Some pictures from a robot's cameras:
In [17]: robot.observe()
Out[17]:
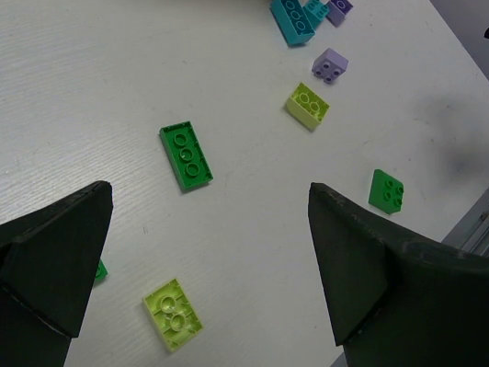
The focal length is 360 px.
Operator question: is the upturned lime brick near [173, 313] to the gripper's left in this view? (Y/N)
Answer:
Y
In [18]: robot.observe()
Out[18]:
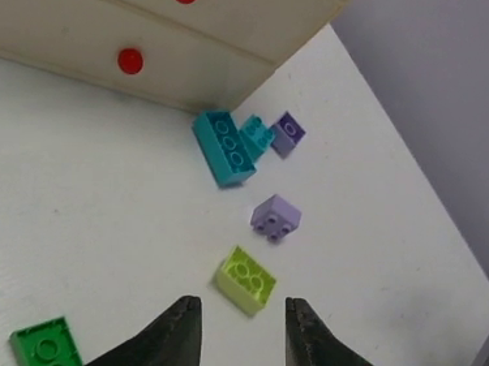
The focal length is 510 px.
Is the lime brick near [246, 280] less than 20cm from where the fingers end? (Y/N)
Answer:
N
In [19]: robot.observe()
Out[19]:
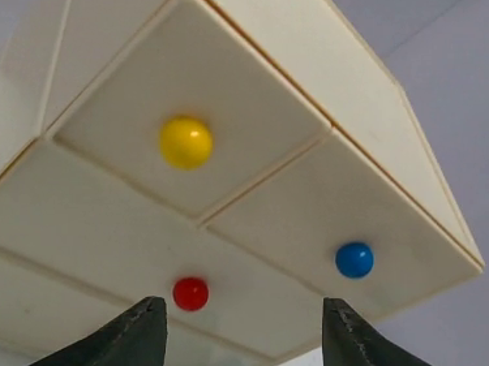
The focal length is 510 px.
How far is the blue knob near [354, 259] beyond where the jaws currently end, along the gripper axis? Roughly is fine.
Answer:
about 8cm
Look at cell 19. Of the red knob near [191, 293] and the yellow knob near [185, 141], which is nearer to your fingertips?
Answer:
the yellow knob
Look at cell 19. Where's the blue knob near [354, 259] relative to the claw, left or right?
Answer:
right
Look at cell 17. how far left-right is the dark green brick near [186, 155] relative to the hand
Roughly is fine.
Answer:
3cm to the left
